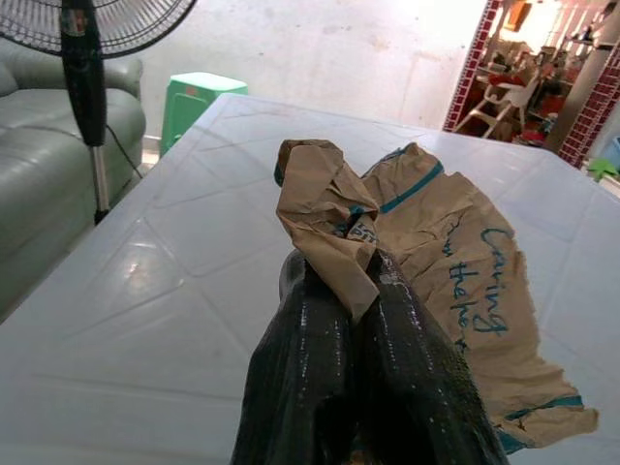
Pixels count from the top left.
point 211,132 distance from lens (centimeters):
60.4
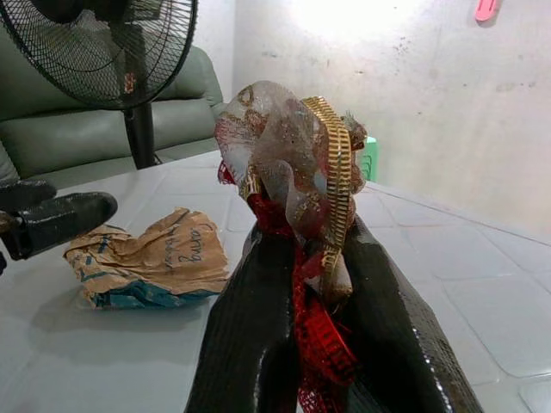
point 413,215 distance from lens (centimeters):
47.3
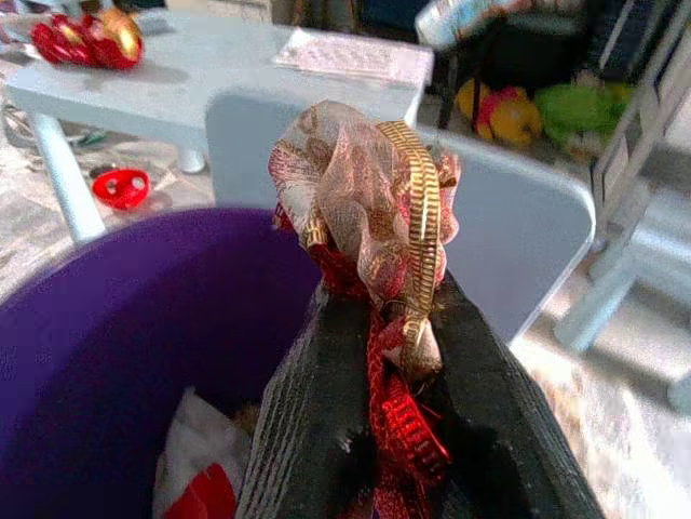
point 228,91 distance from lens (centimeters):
40.9
